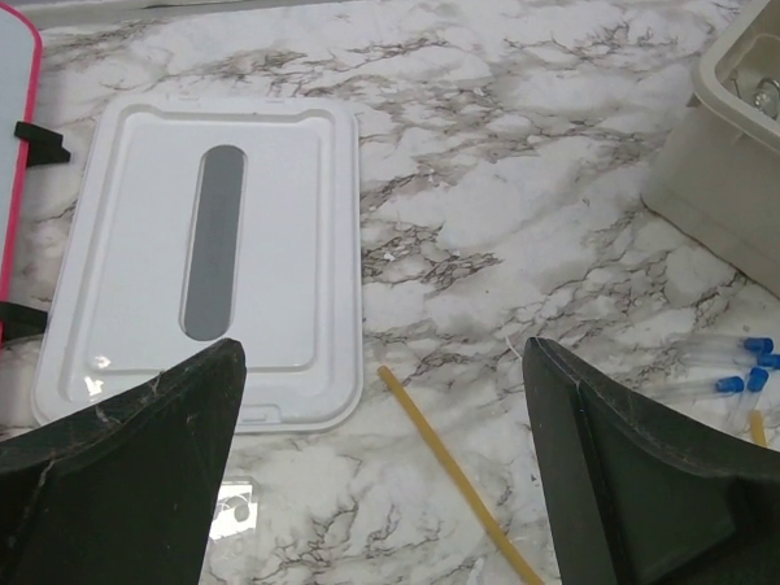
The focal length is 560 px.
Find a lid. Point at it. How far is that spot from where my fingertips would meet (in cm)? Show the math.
Where the fingertips would meet: pixel (386, 351), depth: about 14.9 cm
Lid: pixel (212, 254), depth: about 41.4 cm
Ahead = object depth - fingertip depth = 41.4 - 14.9 = 26.5 cm
Right of the fingertips: about -14.2 cm
Down from the fingertips: about -3.8 cm
Total distance = sqrt(ahead^2 + right^2 + down^2) = sqrt(26.5^2 + (-14.2)^2 + (-3.8)^2) = 30.3 cm
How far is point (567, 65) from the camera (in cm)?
57.2
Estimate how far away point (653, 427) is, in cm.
8.7
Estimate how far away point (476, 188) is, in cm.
48.8
